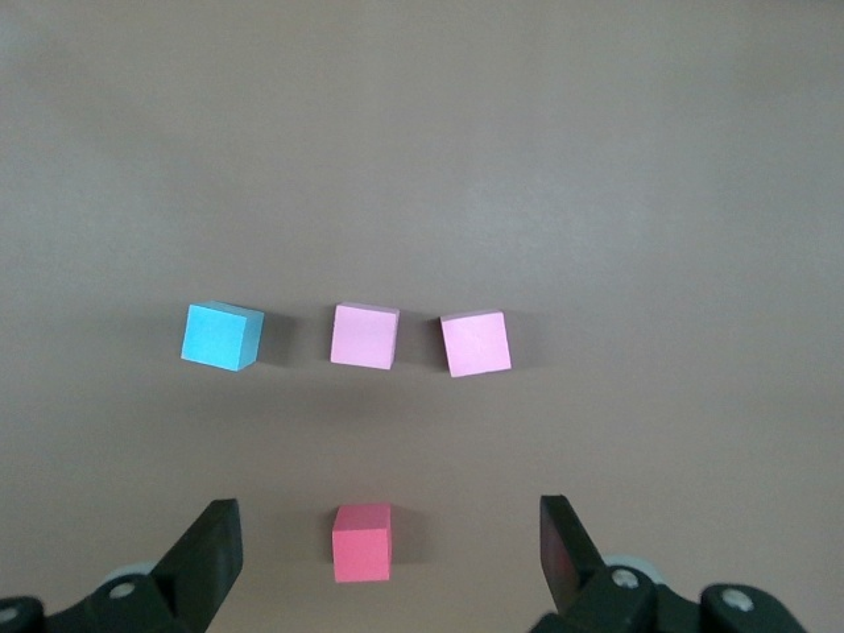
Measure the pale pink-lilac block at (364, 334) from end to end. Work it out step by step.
Physical size ≈ 6.2 cm
Edges: (360, 366), (368, 306)
Size in the image = √((368 - 360)² + (366 - 306)²) = 61 px
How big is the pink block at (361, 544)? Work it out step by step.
Physical size ≈ 7.9 cm
Edges: (361, 505), (361, 580)
Size in the image = 580 - 505 = 75 px
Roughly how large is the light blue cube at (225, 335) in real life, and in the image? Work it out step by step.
Physical size ≈ 7.5 cm
Edges: (186, 328), (258, 342)
Size in the image = √((258 - 186)² + (342 - 328)²) = 73 px
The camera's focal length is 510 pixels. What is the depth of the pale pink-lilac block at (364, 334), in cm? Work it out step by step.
Depth = focal length × physical size / size in the image = 510 × 6.2 / 61 = 51.8 cm
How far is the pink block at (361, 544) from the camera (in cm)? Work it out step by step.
Depth = focal length × physical size / size in the image = 510 × 7.9 / 75 = 53.7 cm
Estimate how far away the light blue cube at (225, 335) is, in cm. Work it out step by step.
Depth = focal length × physical size / size in the image = 510 × 7.5 / 73 = 52.4 cm
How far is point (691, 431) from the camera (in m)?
0.586
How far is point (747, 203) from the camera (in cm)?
56.2
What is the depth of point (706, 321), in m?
0.574
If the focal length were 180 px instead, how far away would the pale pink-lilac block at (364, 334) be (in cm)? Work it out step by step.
Depth = focal length × physical size / size in the image = 180 × 6.2 / 61 = 18.3 cm
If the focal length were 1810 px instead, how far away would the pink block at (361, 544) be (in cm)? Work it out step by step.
Depth = focal length × physical size / size in the image = 1810 × 7.9 / 75 = 190.7 cm
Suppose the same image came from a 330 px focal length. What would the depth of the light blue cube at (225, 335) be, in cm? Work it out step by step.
Depth = focal length × physical size / size in the image = 330 × 7.5 / 73 = 33.9 cm
